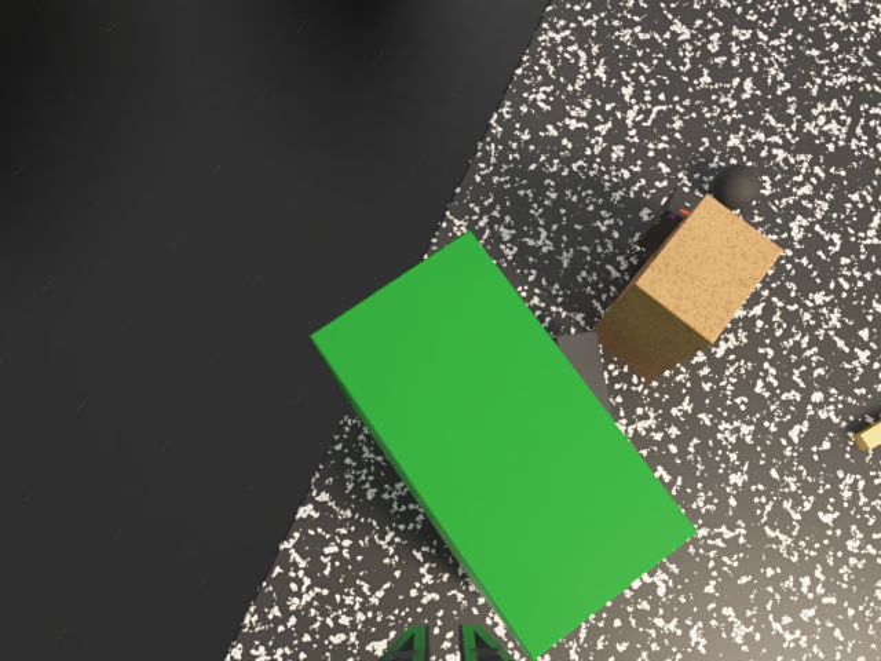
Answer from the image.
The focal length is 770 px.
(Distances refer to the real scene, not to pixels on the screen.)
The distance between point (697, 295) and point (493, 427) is 19.0 centimeters.
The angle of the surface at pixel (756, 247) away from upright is 90°.
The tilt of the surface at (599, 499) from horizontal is 0°.
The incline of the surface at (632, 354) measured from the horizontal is 90°.
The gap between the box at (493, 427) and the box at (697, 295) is 8.9 centimeters.
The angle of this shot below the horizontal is 76°.
